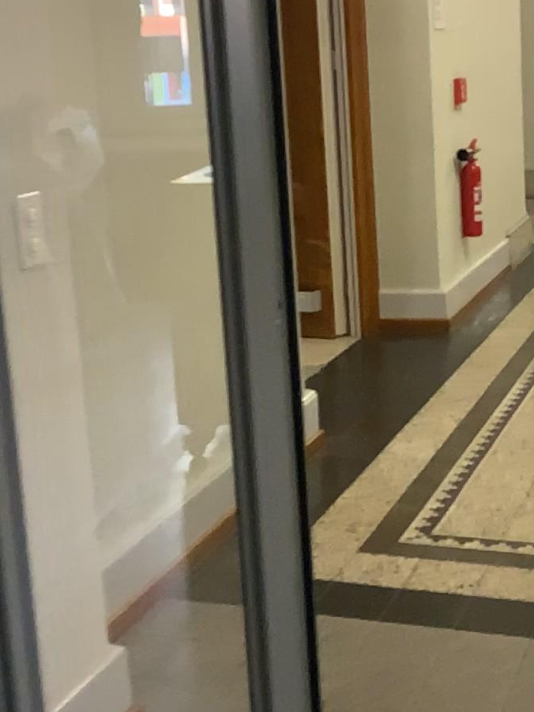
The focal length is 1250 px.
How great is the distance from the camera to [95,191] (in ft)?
5.52

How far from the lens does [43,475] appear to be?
171 centimetres

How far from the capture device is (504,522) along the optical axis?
3855mm

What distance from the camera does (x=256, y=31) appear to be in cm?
169

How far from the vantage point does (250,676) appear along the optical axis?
195 cm

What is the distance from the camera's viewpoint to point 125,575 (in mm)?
1840

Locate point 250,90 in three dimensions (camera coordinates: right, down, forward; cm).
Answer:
(-2, -36, 169)

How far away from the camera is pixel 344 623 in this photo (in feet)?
10.8

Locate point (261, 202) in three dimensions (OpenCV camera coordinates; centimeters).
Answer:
(-1, -22, 181)

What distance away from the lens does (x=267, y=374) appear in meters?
1.84

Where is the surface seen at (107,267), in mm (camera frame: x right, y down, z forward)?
(-214, -120, 1707)

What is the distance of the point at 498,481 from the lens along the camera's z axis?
13.7ft
